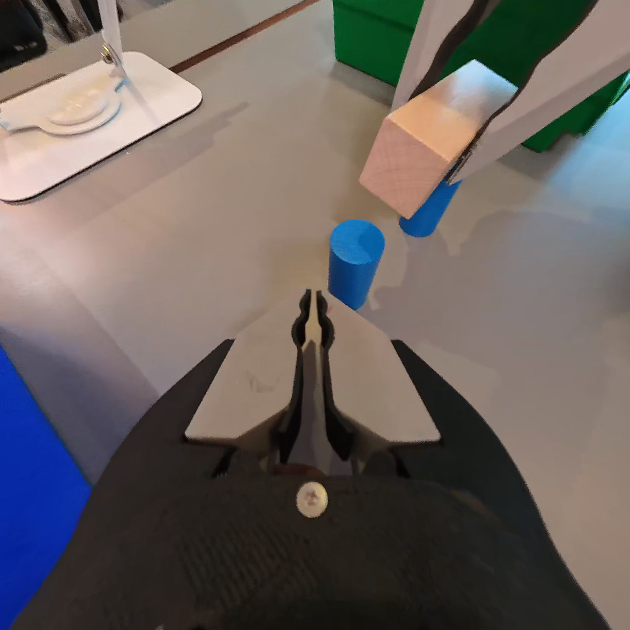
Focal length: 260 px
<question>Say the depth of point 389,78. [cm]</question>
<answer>29.8</answer>
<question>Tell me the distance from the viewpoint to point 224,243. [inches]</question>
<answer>8.6</answer>
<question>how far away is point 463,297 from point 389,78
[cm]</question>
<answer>27.7</answer>
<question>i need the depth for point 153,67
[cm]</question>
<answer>32.3</answer>
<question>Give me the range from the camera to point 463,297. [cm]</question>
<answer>19.3</answer>
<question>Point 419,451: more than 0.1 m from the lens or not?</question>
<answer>Nope.</answer>
